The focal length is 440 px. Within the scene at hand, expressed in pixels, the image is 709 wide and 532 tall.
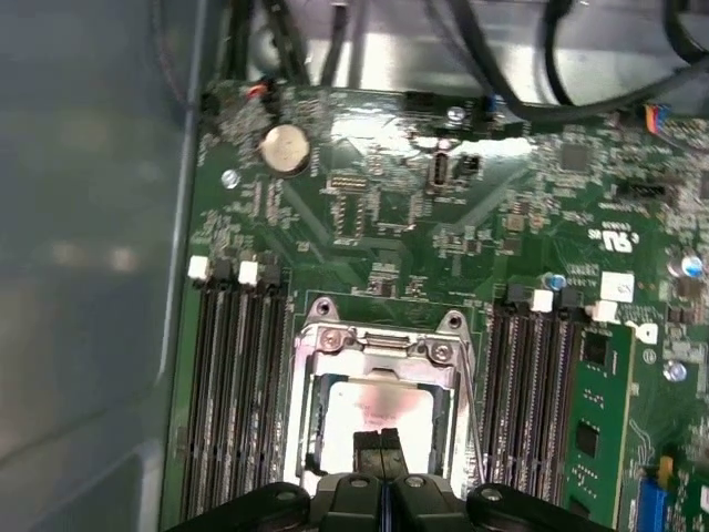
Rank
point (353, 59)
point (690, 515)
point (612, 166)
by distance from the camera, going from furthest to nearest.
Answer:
1. point (353, 59)
2. point (612, 166)
3. point (690, 515)

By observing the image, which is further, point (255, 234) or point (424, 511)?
point (255, 234)

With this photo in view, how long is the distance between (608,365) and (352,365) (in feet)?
0.315

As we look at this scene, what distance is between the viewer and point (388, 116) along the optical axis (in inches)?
7.47

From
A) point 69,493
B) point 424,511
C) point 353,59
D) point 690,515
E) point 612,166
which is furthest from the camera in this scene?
point 353,59

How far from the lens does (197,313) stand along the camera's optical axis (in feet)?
0.630

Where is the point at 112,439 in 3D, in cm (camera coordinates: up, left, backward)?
(-6.0, 8.5, -15.4)

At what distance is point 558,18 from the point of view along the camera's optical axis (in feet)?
0.637

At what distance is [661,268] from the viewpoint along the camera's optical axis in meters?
0.182

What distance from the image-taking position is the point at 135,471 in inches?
6.88

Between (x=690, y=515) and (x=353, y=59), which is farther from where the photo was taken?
(x=353, y=59)

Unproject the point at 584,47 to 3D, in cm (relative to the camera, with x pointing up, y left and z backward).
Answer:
(10.2, -10.6, -19.8)

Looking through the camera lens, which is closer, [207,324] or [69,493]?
[69,493]

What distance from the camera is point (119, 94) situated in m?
0.138

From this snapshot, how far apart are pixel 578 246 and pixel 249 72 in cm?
17.0

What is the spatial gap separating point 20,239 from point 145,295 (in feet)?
0.210

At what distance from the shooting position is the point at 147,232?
0.539 ft

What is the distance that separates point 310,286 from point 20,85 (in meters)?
0.118

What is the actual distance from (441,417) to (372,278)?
0.065 metres

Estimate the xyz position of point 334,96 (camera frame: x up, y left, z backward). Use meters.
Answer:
(0.076, 0.008, -0.191)

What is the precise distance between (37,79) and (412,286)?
14.1 cm

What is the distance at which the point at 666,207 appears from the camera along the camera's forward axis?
183mm

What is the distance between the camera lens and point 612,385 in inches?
6.17
